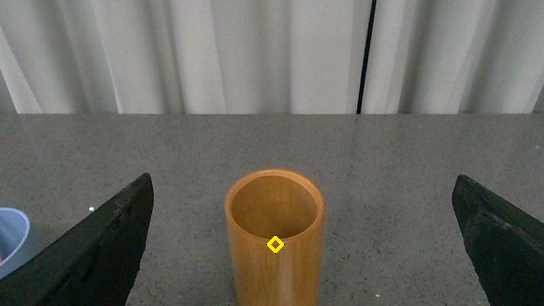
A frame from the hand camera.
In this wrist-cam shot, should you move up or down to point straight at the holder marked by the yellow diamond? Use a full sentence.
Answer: For the jaws to point directly at the holder marked by the yellow diamond, the camera frame direction is down.
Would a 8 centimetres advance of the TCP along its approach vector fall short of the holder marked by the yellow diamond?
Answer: Yes.
